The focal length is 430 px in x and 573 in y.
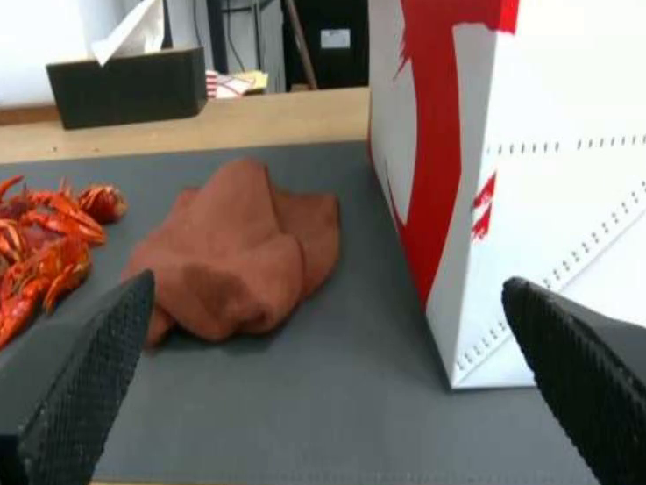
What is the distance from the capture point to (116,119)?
2.253ft

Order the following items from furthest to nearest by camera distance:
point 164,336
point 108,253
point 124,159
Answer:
1. point 124,159
2. point 108,253
3. point 164,336

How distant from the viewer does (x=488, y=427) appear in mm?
214

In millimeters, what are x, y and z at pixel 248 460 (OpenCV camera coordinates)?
(-37, 80, 204)

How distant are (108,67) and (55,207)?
0.367 m

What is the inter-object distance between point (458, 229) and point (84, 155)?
55.1 centimetres

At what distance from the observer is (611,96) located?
0.613 feet

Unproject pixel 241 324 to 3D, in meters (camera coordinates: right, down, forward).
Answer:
(-0.051, 0.039, 0.260)

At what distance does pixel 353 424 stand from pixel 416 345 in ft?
0.208

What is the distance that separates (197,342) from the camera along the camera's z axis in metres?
0.268

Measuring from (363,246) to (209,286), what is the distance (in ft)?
0.466

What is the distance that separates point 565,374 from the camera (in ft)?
0.342

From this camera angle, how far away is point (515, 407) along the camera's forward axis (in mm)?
222

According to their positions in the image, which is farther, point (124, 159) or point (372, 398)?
point (124, 159)

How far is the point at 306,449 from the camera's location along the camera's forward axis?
20.8 centimetres

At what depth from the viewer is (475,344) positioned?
22.0 centimetres

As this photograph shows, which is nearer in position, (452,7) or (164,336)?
(452,7)
